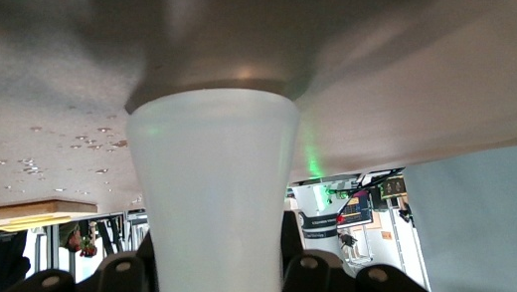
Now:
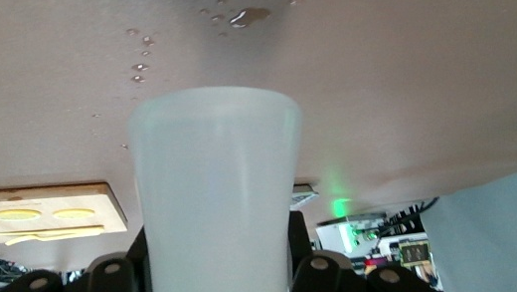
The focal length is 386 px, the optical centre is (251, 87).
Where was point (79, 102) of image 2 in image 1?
out of view
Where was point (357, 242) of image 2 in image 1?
[330, 201]
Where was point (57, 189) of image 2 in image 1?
[4, 211]
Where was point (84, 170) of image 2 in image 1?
[25, 199]
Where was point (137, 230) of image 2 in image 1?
[111, 206]
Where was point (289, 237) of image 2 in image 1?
on the gripper
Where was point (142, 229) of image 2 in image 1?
on the gripper
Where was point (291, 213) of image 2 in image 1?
on the gripper
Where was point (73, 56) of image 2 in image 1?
out of view
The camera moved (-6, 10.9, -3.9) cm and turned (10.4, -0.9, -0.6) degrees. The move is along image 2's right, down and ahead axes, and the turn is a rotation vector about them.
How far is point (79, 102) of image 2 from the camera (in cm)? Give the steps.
Match in image 1: out of view, so can't triangulate
Depth by eye ≈ 30.8 cm
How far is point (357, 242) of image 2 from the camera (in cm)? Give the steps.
Match in image 1: (330, 201)
Lens distortion: small
Without the rotation = (330, 201) rotated by (-10.4, 0.9, 0.6) degrees = (341, 284)
Disparity in y = 284 - 242 = 42 px
Pixels from centre = 284 - 87 = 197 px
Depth = (focal length · move down - pixels from centre · move ahead) / disparity = (386 · 10.9 - 197 · (-3.9)) / 42 = (4207.4 - (-768.3)) / 42 = 4975.7 / 42 = 118.5 cm
